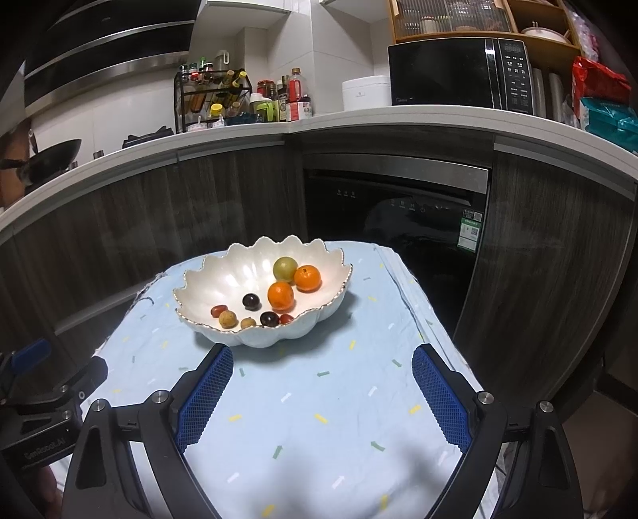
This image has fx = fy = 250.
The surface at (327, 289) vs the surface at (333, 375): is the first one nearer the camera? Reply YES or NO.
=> NO.
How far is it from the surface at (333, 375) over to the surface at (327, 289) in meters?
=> 0.168m.
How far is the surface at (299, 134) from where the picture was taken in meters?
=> 0.718m.
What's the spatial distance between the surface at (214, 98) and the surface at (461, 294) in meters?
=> 1.210m.
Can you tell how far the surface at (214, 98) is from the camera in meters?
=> 0.816m.
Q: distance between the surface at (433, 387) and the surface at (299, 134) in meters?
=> 0.825m.
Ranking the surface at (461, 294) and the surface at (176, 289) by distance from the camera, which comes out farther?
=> The surface at (461, 294).
